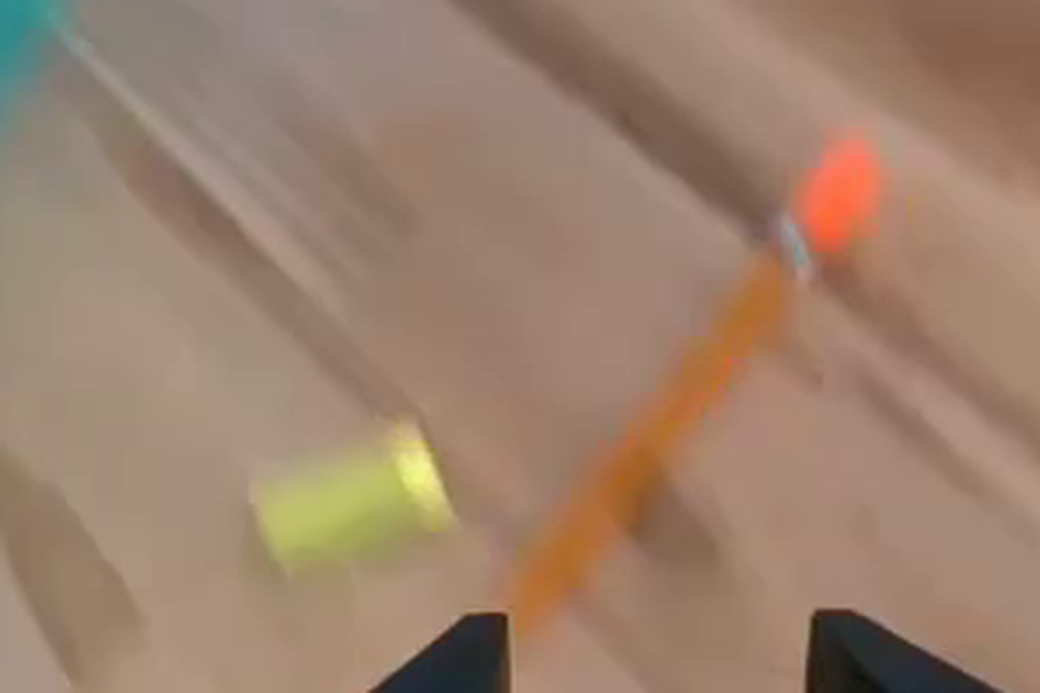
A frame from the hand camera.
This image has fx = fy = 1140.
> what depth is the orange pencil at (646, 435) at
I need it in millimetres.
Roughly 268 millimetres from the viewpoint.
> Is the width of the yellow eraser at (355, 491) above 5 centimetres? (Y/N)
N.
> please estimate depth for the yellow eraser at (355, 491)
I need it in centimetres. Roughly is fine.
29 centimetres from the camera.
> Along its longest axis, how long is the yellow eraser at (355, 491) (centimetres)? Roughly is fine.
My estimate is 5 centimetres.
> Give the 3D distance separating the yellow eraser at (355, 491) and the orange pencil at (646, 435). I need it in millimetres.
77 millimetres or so.
